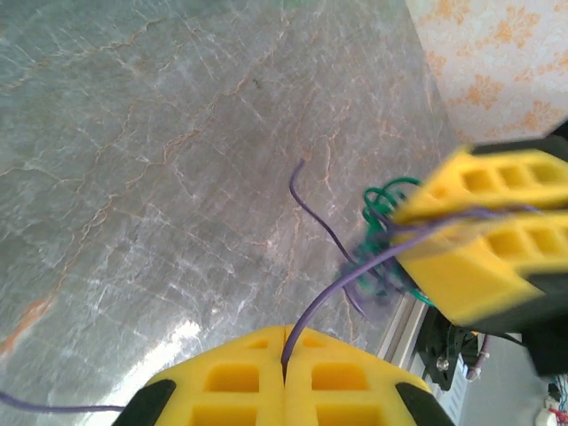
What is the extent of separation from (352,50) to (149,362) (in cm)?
32.0

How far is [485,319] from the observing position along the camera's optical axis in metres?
0.12

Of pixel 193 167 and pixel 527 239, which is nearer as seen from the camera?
pixel 527 239

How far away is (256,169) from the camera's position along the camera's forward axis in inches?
8.87

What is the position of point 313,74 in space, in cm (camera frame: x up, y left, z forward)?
(11.5, -2.8, 28.6)

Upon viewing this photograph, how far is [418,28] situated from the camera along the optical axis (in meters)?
0.55

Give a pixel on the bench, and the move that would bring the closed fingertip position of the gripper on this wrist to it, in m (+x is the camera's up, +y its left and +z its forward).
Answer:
(133, 177), offset (0.052, 0.071, 0.073)

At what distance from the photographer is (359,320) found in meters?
0.28

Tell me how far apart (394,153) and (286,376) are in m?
0.34

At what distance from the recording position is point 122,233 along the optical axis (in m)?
0.16

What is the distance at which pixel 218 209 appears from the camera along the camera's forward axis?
0.654 ft

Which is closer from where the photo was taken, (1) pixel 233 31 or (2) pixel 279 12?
(1) pixel 233 31

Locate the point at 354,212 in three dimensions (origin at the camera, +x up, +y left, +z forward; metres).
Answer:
(0.001, -0.064, 0.298)

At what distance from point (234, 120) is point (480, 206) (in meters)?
0.15

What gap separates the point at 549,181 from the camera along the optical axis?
0.403 feet

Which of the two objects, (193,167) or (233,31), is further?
(233,31)

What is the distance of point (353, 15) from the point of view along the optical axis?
1.158 feet

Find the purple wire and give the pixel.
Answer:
[319, 297]

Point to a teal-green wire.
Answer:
(383, 197)

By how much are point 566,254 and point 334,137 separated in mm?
208
